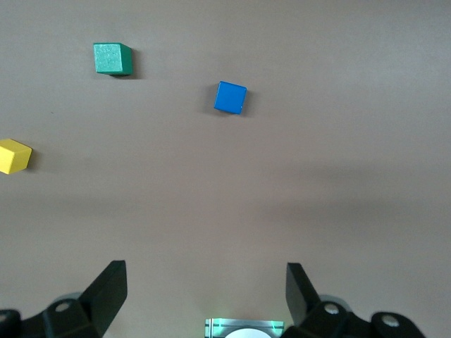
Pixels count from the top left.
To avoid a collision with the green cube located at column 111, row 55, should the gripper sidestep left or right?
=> right
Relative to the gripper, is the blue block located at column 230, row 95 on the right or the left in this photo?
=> right
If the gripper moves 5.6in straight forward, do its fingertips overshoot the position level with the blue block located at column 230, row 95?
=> no
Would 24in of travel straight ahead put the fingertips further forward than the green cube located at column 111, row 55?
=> yes
